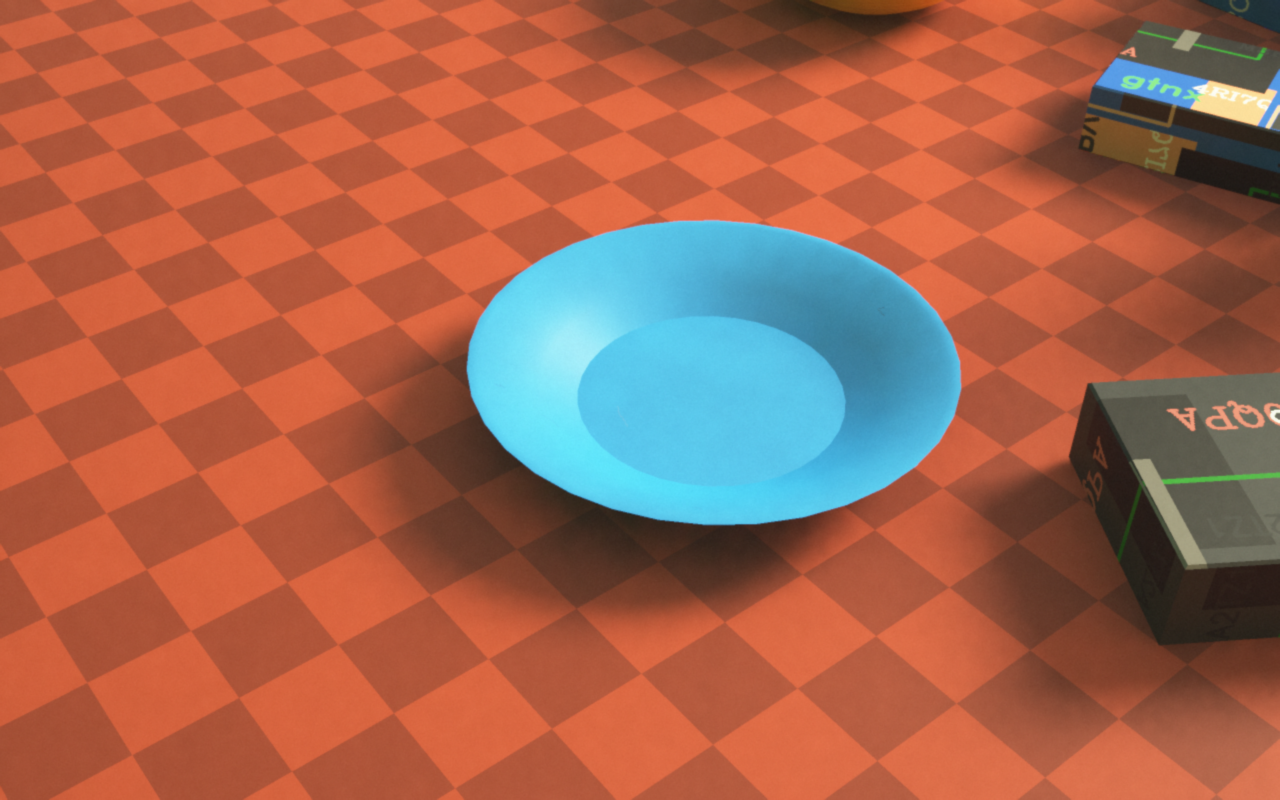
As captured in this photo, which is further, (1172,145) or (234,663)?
(1172,145)

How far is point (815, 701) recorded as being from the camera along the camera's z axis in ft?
1.172

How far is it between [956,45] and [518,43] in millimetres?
194

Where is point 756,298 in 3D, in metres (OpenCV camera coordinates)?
(0.038, -0.034, 0.476)

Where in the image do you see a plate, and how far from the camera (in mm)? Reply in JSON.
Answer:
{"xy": [714, 372], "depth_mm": 452}

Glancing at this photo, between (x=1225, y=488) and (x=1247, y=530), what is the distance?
0.015 m

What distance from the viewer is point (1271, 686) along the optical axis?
36.1cm

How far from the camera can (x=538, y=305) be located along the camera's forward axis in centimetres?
45.9

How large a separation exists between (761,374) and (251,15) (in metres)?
0.345

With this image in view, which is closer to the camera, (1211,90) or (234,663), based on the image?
(234,663)

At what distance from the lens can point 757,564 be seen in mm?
393

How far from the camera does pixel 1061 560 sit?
0.395 metres

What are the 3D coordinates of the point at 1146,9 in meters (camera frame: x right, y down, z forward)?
(0.235, -0.181, 0.669)

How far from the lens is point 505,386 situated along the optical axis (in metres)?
0.427

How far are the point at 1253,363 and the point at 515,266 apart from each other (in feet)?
0.810

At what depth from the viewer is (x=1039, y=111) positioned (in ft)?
1.943

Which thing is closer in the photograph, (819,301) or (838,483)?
(838,483)

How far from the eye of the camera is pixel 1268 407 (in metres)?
0.399
